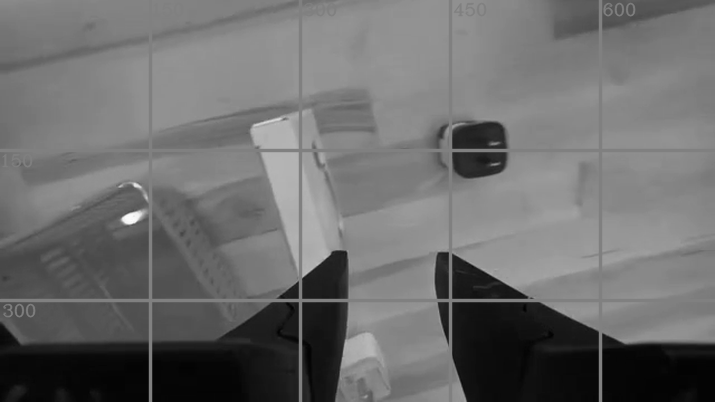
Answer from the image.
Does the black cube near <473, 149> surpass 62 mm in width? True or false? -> false
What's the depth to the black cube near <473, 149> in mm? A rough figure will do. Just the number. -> 215
